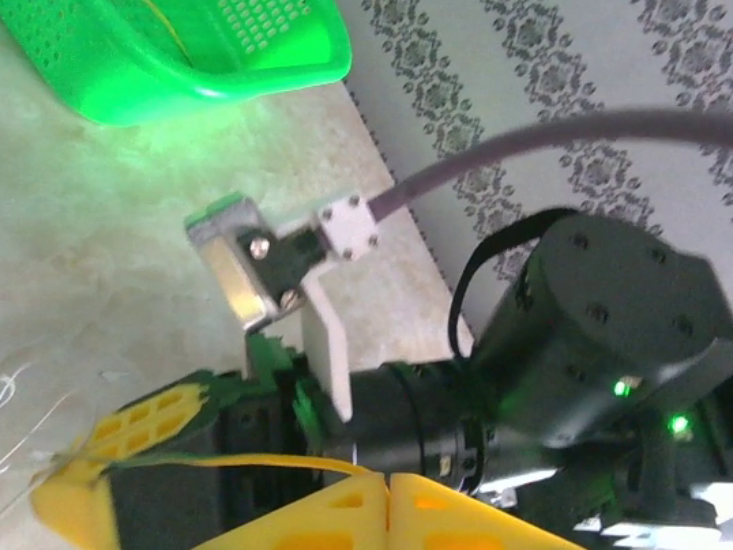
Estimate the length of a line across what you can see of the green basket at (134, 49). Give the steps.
Real size ≈ 23.7 cm
Opposite edges: (25, 50), (350, 50)
Apparent size = 350 - 25 = 325 px
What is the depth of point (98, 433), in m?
0.19
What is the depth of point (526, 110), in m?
0.64
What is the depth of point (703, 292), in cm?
16.3
